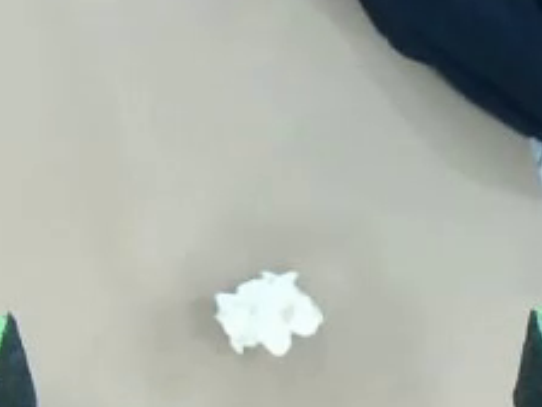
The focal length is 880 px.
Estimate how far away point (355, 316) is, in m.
0.584
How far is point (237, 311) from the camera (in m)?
0.559
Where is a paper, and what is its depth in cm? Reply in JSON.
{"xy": [266, 314], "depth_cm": 56.0}
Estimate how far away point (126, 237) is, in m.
0.574
